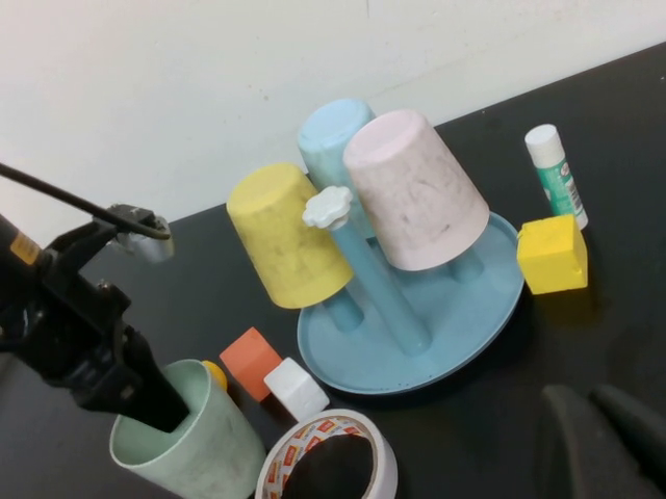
Input: Give the 3D distance separating the cup at pixel (188, 446) and point (326, 136).
Output: 20.1cm
Input: So how far is point (451, 274) from point (363, 408)?
Output: 11.0cm
Input: Which one's further back, point (484, 256) or the cup at pixel (188, 446)?
Output: Point (484, 256)
Input: How far does point (451, 274) lie from the point of view of this shot?
Output: 43.1cm
Input: Estimate the distance between the camera and point (326, 136).
Output: 39.4cm
Input: Point (484, 256) to point (207, 145), how far?
Output: 32.9cm
Input: Measure point (617, 399) to point (532, 46), straight line.
Output: 49.0cm
